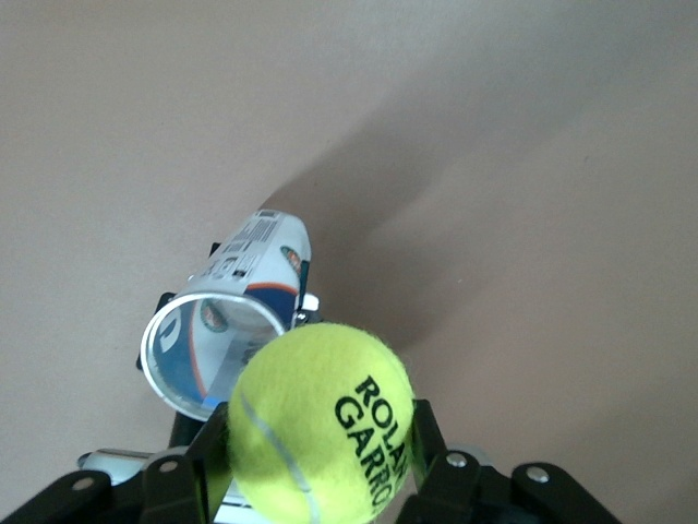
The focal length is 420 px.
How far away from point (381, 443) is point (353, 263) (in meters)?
0.287

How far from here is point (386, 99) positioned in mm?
358

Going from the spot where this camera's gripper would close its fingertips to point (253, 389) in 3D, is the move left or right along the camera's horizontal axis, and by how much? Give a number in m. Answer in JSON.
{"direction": "left", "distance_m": 0.020}

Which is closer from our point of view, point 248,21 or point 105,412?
point 248,21

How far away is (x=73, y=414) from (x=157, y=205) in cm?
27.9

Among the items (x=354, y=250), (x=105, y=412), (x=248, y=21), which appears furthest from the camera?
(x=105, y=412)

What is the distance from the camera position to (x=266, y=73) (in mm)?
352

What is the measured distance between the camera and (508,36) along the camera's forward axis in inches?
13.39

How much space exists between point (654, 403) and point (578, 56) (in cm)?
38.2

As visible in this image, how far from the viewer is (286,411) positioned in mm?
124

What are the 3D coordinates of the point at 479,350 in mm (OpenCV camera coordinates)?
(136, 93, 448)

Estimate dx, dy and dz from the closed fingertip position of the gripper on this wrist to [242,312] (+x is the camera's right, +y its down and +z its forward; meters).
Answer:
(-0.063, -0.027, 0.121)

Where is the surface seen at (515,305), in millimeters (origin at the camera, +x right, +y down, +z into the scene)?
(166, 42, 428)

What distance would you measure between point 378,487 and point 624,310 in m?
0.406

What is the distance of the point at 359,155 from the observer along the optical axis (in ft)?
1.230

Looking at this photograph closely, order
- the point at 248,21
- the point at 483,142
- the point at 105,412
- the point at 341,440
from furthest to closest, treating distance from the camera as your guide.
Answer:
the point at 105,412
the point at 483,142
the point at 248,21
the point at 341,440

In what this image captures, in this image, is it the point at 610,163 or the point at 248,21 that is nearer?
the point at 248,21

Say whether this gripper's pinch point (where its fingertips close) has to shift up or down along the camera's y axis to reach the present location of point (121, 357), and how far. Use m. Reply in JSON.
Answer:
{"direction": "down", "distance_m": 0.041}

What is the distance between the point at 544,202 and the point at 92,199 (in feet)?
1.374

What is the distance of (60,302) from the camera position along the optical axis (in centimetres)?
42.6

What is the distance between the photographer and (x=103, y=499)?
0.102 m

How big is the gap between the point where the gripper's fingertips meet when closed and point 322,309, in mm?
264

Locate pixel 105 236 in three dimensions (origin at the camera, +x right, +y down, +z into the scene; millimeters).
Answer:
(-235, -26, 400)

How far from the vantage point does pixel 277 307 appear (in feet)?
0.715

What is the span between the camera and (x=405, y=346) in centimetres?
44.4

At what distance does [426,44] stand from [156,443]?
0.510 meters

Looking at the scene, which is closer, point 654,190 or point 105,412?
point 654,190
